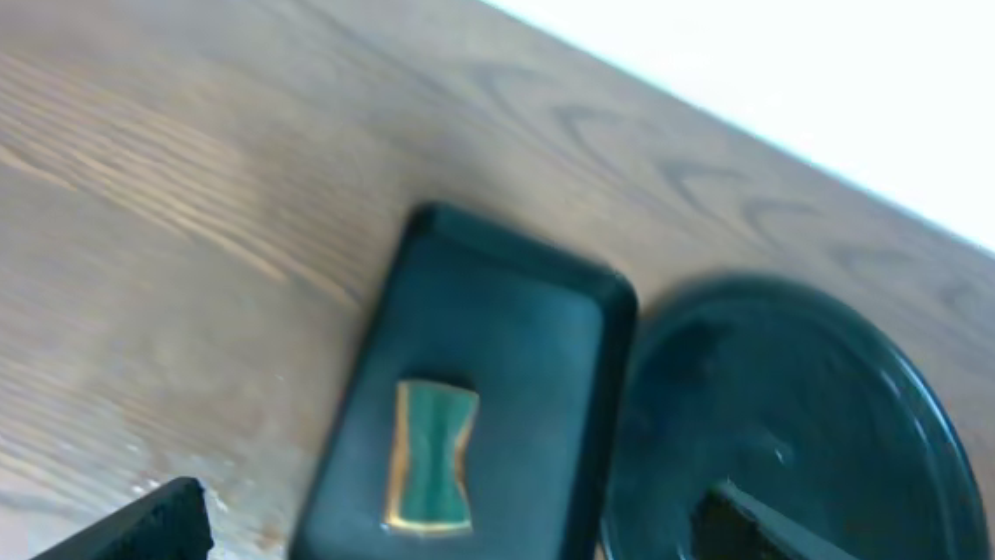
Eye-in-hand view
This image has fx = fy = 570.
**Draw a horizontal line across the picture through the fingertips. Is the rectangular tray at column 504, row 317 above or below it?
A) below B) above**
B

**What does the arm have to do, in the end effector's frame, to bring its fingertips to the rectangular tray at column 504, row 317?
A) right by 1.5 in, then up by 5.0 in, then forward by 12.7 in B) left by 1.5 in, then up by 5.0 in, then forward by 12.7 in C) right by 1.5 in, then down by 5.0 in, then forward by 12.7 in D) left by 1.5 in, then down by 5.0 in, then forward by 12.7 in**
C

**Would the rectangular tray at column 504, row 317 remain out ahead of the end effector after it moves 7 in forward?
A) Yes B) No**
A

